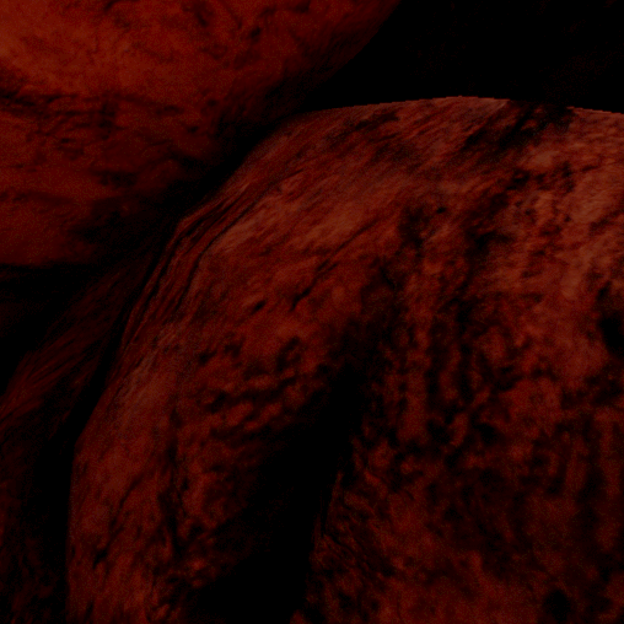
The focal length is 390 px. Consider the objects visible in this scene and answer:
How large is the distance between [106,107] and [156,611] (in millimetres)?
3474

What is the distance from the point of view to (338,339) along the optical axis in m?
2.01

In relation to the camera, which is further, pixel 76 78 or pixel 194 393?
pixel 76 78

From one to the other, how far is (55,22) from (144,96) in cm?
72

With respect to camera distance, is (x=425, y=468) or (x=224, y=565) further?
(x=224, y=565)

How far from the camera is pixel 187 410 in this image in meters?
2.06

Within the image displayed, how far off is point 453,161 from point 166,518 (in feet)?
8.26

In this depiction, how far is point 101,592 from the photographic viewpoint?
2.04 m

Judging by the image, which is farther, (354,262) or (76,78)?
(76,78)

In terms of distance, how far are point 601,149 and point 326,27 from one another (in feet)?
8.89

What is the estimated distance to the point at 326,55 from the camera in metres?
3.84

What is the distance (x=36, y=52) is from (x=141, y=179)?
1.29m

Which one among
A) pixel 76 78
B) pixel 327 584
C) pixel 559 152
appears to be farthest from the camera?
pixel 76 78

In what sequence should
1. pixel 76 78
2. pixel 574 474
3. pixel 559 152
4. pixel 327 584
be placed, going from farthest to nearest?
pixel 76 78 > pixel 559 152 > pixel 327 584 > pixel 574 474

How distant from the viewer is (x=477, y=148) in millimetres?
2424

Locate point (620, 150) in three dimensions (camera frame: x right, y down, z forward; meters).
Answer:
(1.71, -0.90, 2.03)

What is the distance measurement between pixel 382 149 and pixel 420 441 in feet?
6.80

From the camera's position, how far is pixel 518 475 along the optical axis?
143 centimetres

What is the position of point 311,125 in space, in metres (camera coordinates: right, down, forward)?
(0.00, -1.78, 3.62)

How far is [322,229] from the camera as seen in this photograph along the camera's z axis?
2.34 m

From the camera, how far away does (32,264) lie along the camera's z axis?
13.6 ft

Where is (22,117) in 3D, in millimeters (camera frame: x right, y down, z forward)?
(-2260, -1535, 3096)

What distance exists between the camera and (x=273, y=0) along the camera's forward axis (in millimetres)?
3092
